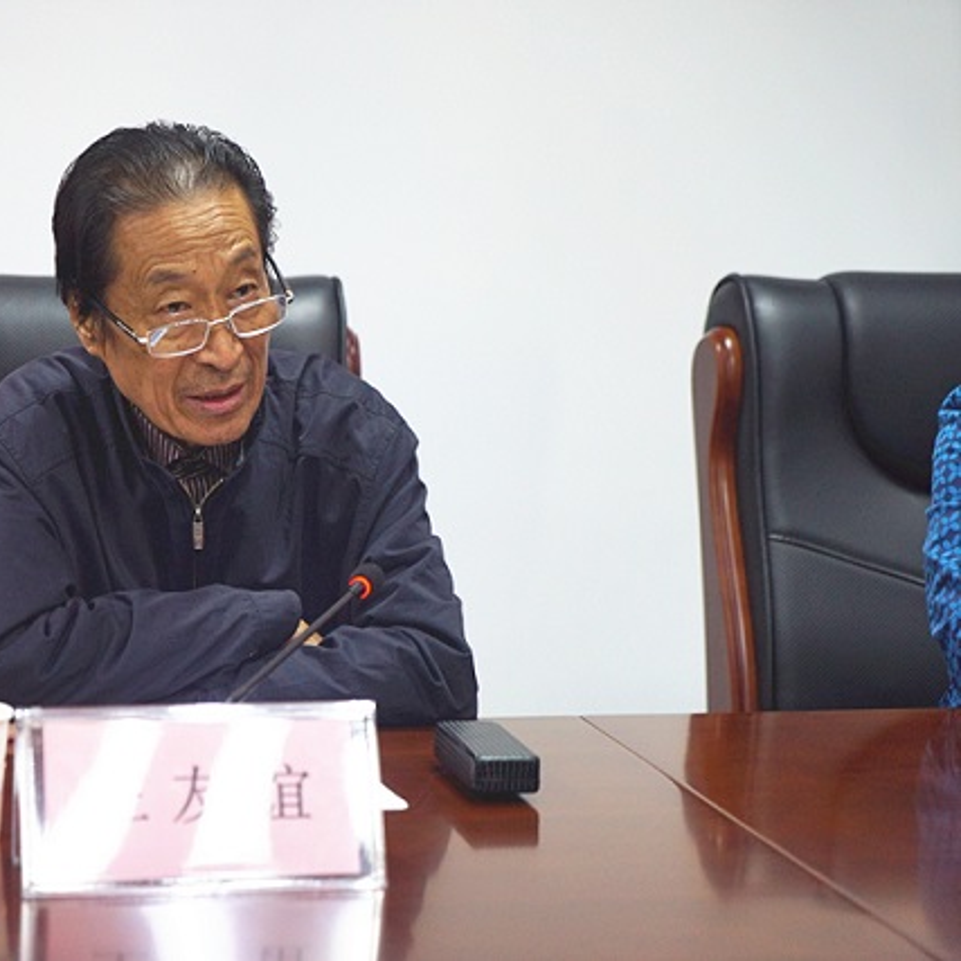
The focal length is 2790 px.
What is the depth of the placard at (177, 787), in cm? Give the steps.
Edge pixels: (15, 800), (382, 789)
Real size ≈ 22.6 cm
Size in the image = √((382 − 15)² + (800 − 789)²) = 367 px
Distance = focal length × real size / size in the image = 2790 × 22.6 / 367 = 171.8 cm
